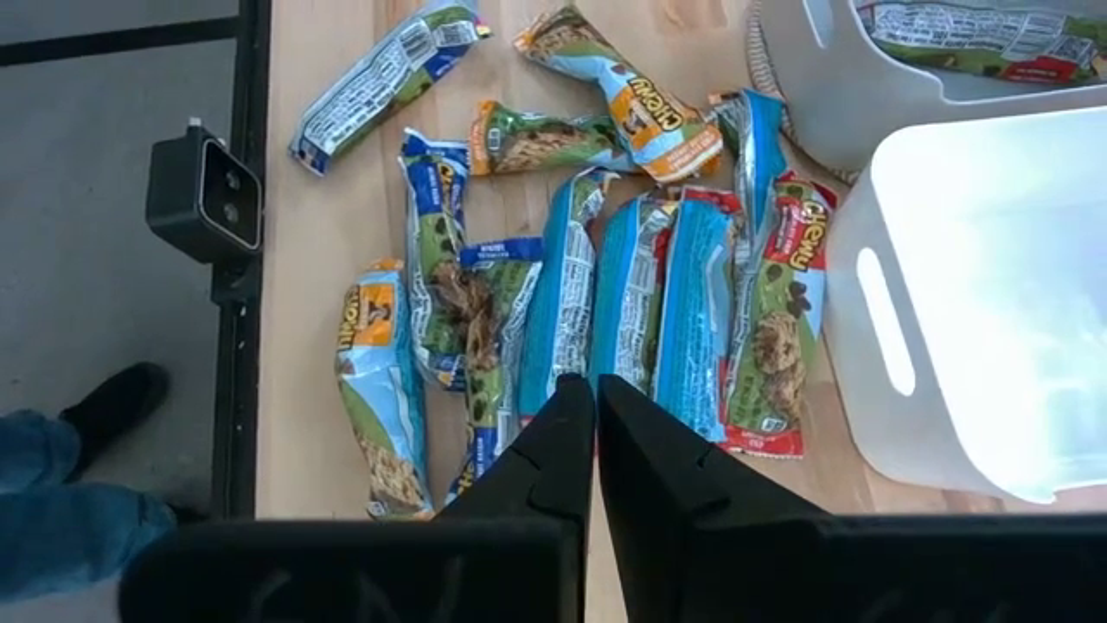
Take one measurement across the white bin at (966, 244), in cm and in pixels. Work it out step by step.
Physical size ≈ 13.6 cm
Edges: (966, 122), (966, 488)
Size in the image = 488 - 122 = 366 px
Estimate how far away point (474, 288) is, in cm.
25.4
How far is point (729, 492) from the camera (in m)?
0.063
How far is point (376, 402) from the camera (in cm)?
24.2
